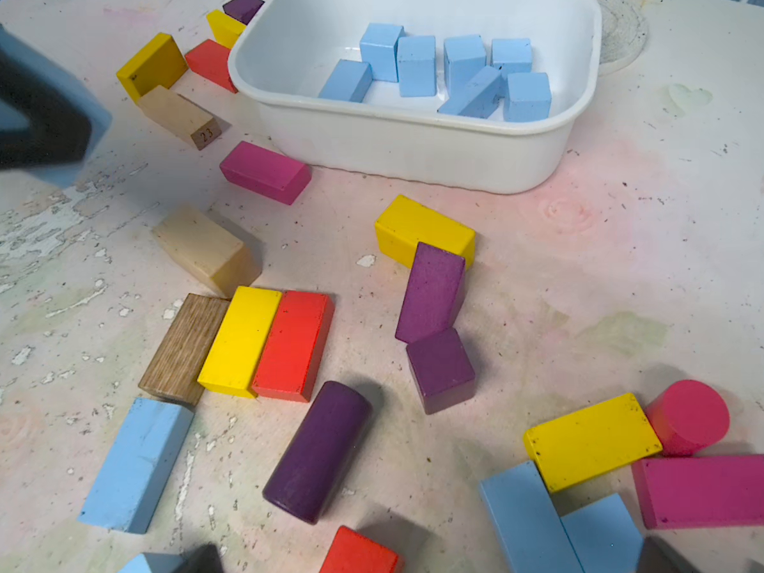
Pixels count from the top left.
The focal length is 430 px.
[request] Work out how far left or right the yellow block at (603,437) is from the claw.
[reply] 3 in to the right
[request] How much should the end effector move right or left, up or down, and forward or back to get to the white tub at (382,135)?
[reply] 1 in to the left, 2 in up and 9 in forward
